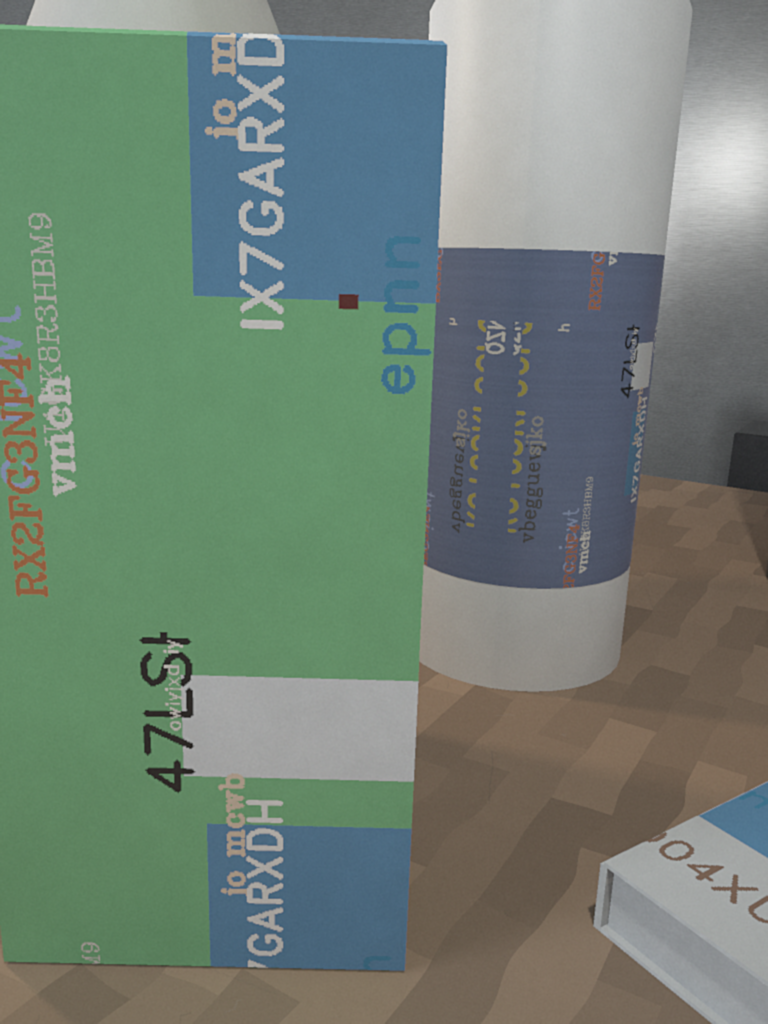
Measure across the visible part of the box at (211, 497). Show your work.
Real size ≈ 18.3 cm
Endpoints: (198, 965), (224, 33)
Apparent size = sqrt((224 - 198)^2 + (965 - 33)^2) = 932 px
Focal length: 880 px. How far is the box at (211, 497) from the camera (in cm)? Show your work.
Distance = focal length * real size / apparent size = 880 * 18.3 / 932 = 17.3 cm
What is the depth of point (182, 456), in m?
0.16
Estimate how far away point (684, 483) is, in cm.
65.5
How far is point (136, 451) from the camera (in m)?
0.16
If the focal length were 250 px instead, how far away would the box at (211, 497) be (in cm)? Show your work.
Distance = focal length * real size / apparent size = 250 * 18.3 / 932 = 4.9 cm
